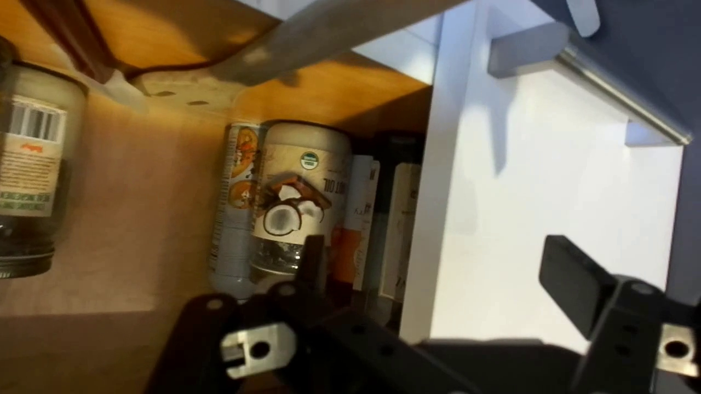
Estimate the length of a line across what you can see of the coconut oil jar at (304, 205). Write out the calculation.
Physical size ≈ 7.2 cm
Edges: (255, 199), (344, 211)
Size in the image = √((344 − 255)² + (211 − 199)²) = 90 px
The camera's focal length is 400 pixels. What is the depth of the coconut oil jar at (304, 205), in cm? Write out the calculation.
Distance = focal length × physical size / size in the image = 400 × 7.2 / 90 = 32.0 cm
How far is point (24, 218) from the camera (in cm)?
25.5
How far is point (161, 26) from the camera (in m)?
0.17
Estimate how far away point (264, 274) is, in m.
0.31
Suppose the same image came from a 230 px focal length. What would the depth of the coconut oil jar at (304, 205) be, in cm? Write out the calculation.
Distance = focal length × physical size / size in the image = 230 × 7.2 / 90 = 18.4 cm
